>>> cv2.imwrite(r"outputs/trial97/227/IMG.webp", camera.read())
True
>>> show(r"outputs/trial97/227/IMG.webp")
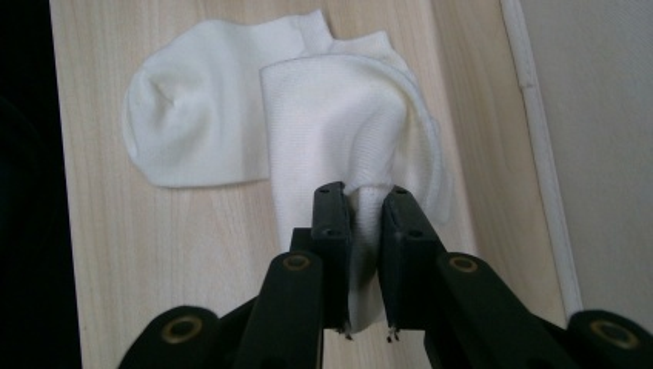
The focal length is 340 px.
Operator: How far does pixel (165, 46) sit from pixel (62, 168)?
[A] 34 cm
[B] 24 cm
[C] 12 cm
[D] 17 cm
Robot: D
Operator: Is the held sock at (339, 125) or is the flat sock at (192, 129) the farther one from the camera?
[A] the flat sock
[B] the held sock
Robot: A
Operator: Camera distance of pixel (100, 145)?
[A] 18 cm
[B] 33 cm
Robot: A
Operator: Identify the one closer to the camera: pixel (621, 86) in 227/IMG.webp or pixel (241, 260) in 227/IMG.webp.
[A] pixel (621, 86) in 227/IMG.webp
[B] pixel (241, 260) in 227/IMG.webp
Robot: A
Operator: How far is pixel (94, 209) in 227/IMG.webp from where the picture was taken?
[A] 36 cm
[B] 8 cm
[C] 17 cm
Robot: C
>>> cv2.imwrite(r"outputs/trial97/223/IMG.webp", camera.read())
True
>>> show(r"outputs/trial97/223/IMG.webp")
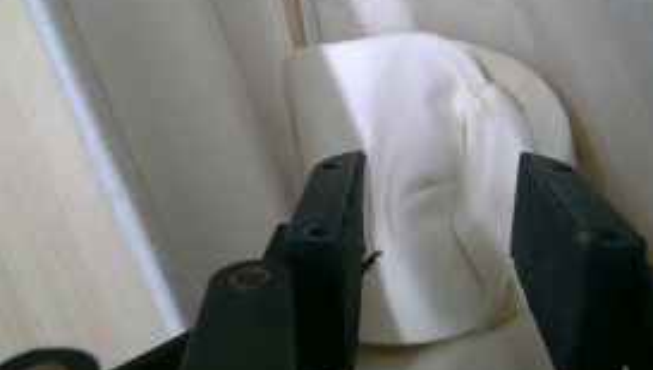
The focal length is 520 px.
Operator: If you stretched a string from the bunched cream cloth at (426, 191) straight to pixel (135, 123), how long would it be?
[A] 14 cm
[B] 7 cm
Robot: B
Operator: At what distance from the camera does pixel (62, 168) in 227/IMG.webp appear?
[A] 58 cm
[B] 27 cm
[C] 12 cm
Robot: B
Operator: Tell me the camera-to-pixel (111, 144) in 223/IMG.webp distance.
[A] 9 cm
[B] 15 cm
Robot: A
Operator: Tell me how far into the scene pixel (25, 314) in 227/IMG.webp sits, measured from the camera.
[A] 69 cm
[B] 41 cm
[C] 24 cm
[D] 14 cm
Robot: C
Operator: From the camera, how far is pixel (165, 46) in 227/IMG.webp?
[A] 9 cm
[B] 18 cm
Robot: B
